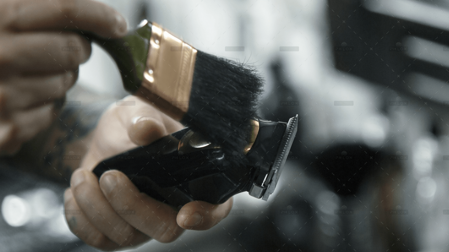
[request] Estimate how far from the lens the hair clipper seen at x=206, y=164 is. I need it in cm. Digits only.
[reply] 32.6
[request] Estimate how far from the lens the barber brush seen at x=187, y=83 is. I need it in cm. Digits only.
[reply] 32.4
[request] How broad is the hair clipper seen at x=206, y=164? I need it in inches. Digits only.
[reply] 2.0
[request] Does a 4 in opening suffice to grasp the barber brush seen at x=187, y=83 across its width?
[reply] yes
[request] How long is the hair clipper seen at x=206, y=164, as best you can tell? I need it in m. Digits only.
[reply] 0.137
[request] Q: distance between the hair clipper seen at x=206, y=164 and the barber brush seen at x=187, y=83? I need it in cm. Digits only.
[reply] 5.8
